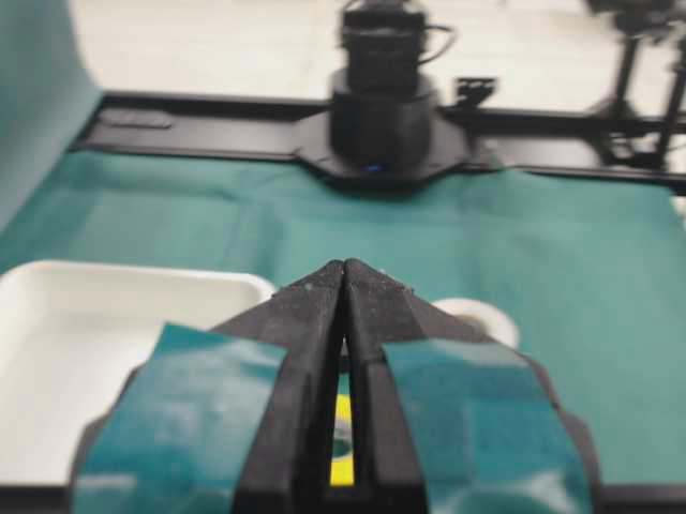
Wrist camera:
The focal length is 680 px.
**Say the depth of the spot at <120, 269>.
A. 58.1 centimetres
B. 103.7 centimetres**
A

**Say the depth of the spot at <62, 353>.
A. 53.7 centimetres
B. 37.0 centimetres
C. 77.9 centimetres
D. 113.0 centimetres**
A

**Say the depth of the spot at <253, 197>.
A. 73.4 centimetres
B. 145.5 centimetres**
A

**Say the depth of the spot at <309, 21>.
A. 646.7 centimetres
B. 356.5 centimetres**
B

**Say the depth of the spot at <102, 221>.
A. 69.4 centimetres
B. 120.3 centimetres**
A

